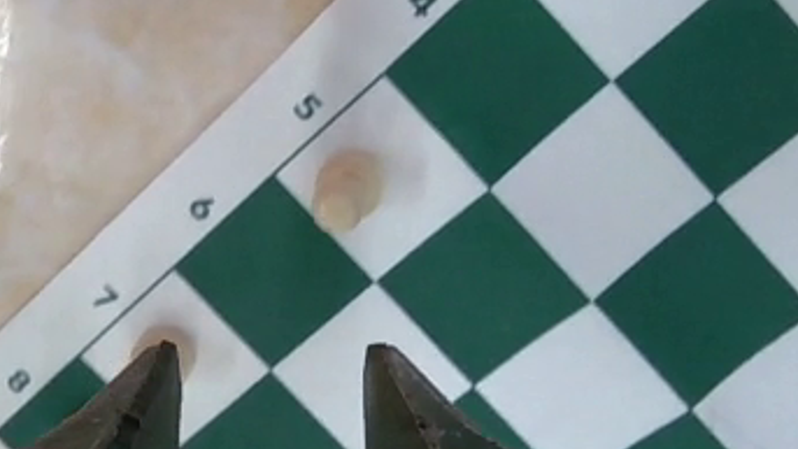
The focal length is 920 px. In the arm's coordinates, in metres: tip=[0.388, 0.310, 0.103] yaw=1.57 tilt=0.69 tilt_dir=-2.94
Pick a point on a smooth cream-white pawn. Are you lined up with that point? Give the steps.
Smooth cream-white pawn: at (350, 180)
Going straight down, the gripper lands at: (331, 256)
Error right in the image ≈ 0.005 m
Error up in the image ≈ 0.021 m
Image right, in the arm's axes = (cos(yaw), sin(yaw)) = (cos(1.57), sin(1.57)) = (0.001, 1.000)
Image up, in the arm's axes = (-sin(yaw), cos(yaw)) = (-1.000, 0.001)
Move = error right · image right + error up · image up = 0.005 · (0.001, 1.000) + 0.021 · (-1.000, 0.001) = (-0.021, 0.005) m
Target = tip + move = (0.388, 0.310) + (-0.021, 0.005) = (0.367, 0.315) m
Distance to move = √((-0.021)² + 0.005²) = 0.022 m
Lined up (within 0.02 m)? 0.022 ≥ 0.02, so no
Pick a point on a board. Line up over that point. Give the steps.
Board: at (685, 233)
Going straight down, the gripper lands at: (331, 256)
Error right in the image ≈ 0.084 m
Error up in the image ≈ 0.009 m
Image right, in the arm's axes = (cos(yaw), sin(yaw)) = (cos(1.57), sin(1.57)) = (0.001, 1.000)
Image up, in the arm's axes = (-sin(yaw), cos(yaw)) = (-1.000, 0.001)
Move = error right · image right + error up · image up = 0.084 · (0.001, 1.000) + 0.009 · (-1.000, 0.001) = (-0.009, 0.084) m
Target = tip + move = (0.388, 0.310) + (-0.009, 0.084) = (0.379, 0.394) m
Distance to move = √((-0.009)² + 0.084²) = 0.084 m
Lined up already (within 0.02 m)? 0.084 ≥ 0.02, so no
